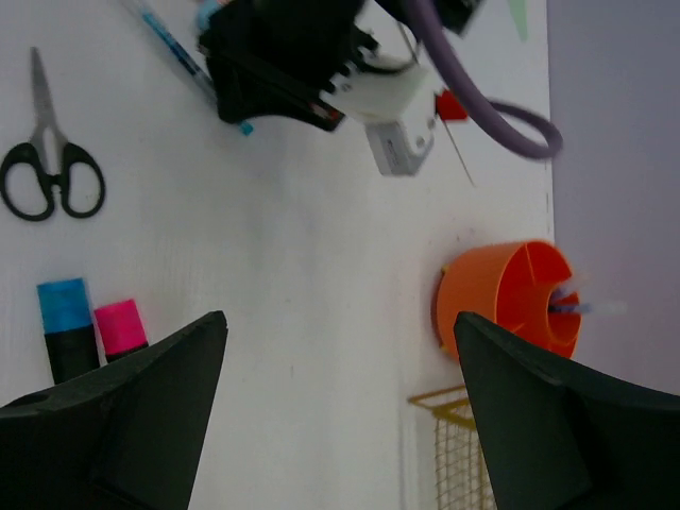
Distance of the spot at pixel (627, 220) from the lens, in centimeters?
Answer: About 53.2 cm from the camera.
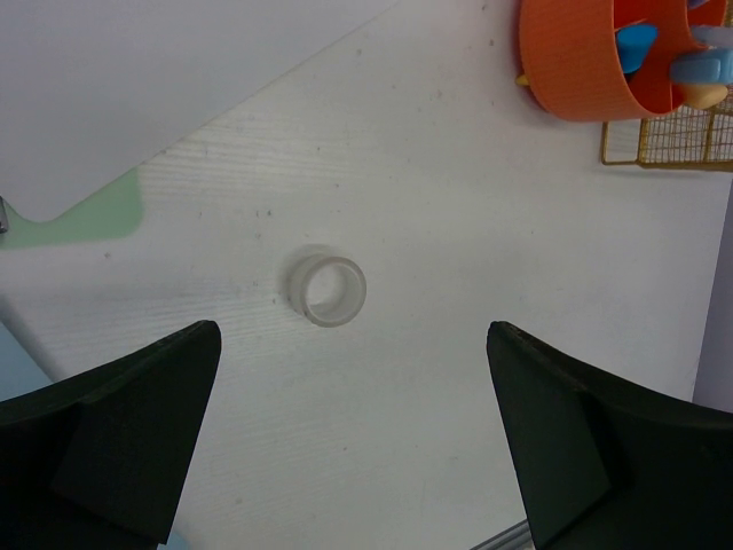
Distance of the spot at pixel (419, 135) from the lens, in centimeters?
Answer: About 34.1 cm from the camera.
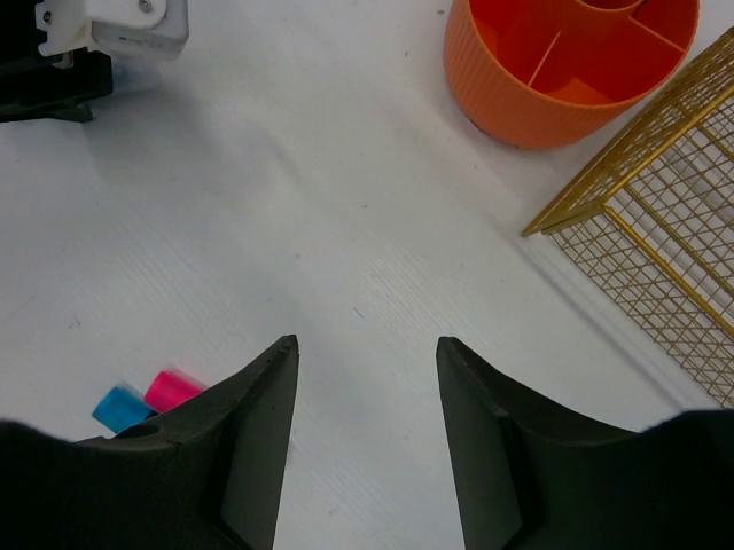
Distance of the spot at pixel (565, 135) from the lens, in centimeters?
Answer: About 31.0 cm from the camera.
